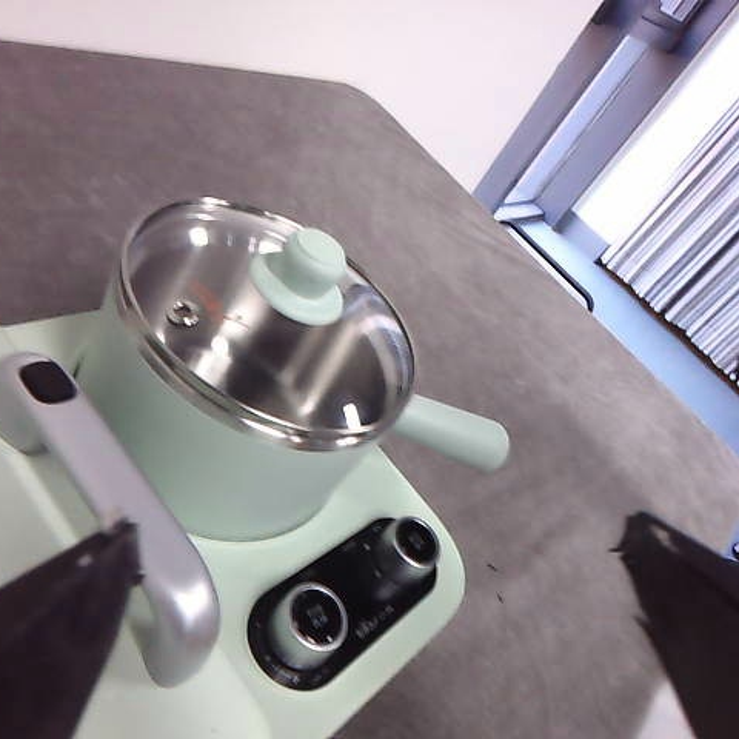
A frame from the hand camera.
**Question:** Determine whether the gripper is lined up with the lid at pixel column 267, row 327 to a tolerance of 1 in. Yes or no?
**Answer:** no

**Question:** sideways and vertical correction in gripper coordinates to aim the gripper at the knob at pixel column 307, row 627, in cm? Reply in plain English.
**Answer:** To line the gripper up with the knob at pixel column 307, row 627 in its own frame, it should move 3.5 cm left and 15.0 cm down.

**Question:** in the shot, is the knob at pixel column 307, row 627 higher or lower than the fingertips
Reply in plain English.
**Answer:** In the shot, the knob at pixel column 307, row 627 appears lower than the fingertips.

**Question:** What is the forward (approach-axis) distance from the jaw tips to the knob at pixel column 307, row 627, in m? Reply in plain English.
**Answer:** Moving straight along its axis, the tool tip reaches the level of the knob at pixel column 307, row 627 after 0.153 m.

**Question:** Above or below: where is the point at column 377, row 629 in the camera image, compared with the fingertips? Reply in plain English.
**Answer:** In the camera image, the point at column 377, row 629 is below the fingertips.

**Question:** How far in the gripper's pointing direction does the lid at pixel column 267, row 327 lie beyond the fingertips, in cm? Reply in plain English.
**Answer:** Ignoring sideways offset, the lid at pixel column 267, row 327 is ahead of the fingertips along the approach axis by 20.9 cm.

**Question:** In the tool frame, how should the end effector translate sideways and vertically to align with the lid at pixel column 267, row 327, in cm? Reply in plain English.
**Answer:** To center the lid at pixel column 267, row 327 on the tool axis, the gripper moves 5.5 cm left and 2.5 cm down.

